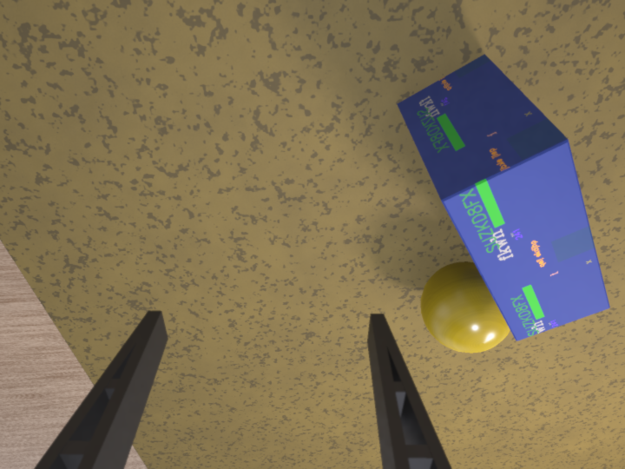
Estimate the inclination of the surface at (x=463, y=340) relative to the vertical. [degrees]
67
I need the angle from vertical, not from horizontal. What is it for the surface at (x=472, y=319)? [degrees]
52
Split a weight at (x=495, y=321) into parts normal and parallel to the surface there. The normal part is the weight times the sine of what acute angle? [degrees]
55
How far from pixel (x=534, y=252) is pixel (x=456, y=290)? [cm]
10.6
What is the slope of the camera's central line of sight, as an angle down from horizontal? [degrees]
48
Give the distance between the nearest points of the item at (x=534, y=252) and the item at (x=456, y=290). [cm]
0.7
